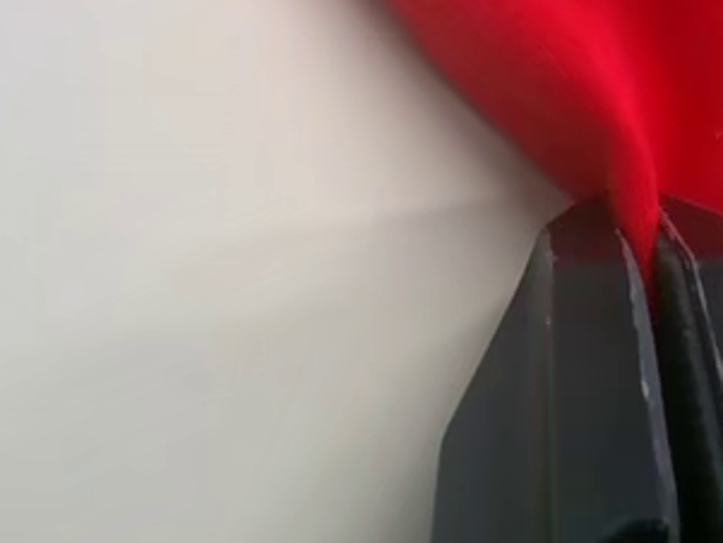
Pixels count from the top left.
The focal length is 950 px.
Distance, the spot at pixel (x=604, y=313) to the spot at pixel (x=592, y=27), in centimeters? 4.3 cm
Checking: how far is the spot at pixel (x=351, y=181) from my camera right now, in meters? 0.101 m
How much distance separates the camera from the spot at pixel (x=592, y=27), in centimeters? 9.7 cm
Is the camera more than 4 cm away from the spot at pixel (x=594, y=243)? yes
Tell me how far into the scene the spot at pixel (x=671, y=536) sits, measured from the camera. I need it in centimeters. 5.6 cm
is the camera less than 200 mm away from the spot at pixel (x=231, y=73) yes
